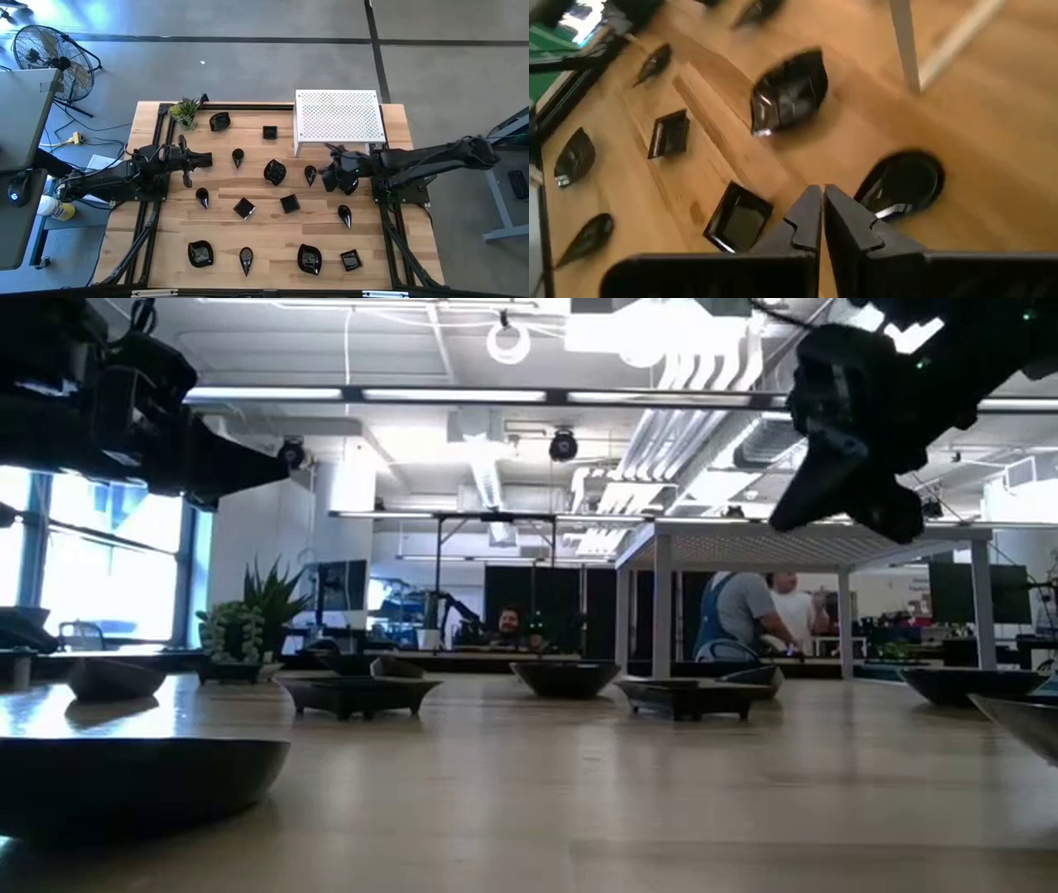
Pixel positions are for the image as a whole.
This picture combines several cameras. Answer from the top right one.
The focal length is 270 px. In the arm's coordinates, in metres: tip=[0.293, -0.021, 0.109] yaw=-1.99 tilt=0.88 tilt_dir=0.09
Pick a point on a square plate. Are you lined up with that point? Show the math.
Square plate: pixel (740, 217)
Spot straight below the gripper: (893, 224)
Offset right in the picture ≈ -0.142 m
Offset up in the picture ≈ 0.012 m
Picture right, in the arm's axes = (cos(yaw), sin(yaw)) = (cos(-1.99), sin(-1.99)) = (-0.407, -0.913)
Picture up, in the arm's axes = (-sin(yaw), cos(yaw)) = (0.913, -0.407)
Move = offset right · picture right + offset up · picture up = -0.142 · (-0.407, -0.913) + 0.012 · (0.913, -0.407) = (0.069, 0.125) m
Target = tip + move = (0.293, -0.021) + (0.069, 0.125) = (0.362, 0.104) m
Length of the move = √(0.069² + 0.125²) = 0.143 m
Lined up (within 0.02 m)? 0.143 ≥ 0.02, so no
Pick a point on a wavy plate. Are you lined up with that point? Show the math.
Wavy plate: pixel (789, 89)
Spot straight below the gripper: (893, 224)
Offset right in the picture ≈ -0.081 m
Offset up in the picture ≈ 0.135 m
Picture right, in the arm's axes = (cos(yaw), sin(yaw)) = (cos(-1.99), sin(-1.99)) = (-0.407, -0.913)
Picture up, in the arm's axes = (-sin(yaw), cos(yaw)) = (0.913, -0.407)
Move = offset right · picture right + offset up · picture up = -0.081 · (-0.407, -0.913) + 0.135 · (0.913, -0.407) = (0.156, 0.019) m
Target = tip + move = (0.293, -0.021) + (0.156, 0.019) = (0.449, -0.002) m
Length of the move = √(0.156² + 0.019²) = 0.157 m
Lined up (within 0.02 m)? 0.157 ≥ 0.02, so no
